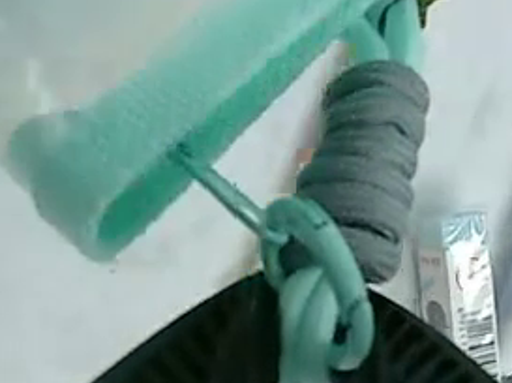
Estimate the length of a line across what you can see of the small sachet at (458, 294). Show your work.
Physical size ≈ 2.3 cm
Opposite edges: (416, 297), (493, 292)
Size in the image = √((493 - 416)² + (297 - 292)²) = 77 px
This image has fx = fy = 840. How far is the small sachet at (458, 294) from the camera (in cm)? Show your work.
Depth = focal length × physical size / size in the image = 840 × 2.3 / 77 = 25.1 cm
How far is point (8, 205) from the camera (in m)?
0.208
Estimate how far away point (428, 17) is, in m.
0.251
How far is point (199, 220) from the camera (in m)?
0.226
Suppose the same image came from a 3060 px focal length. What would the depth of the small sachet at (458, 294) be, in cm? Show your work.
Depth = focal length × physical size / size in the image = 3060 × 2.3 / 77 = 91.4 cm
